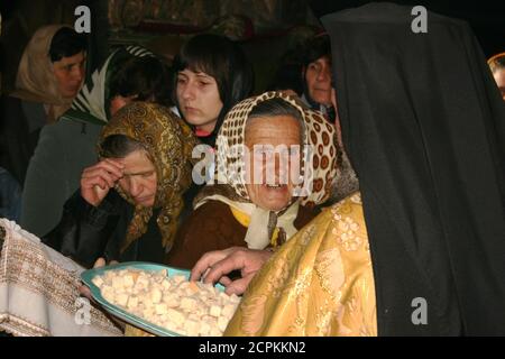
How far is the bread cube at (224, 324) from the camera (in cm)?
228.1
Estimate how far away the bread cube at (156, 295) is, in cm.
228.5
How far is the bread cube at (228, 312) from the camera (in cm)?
233.8
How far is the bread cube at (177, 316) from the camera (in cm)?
222.5
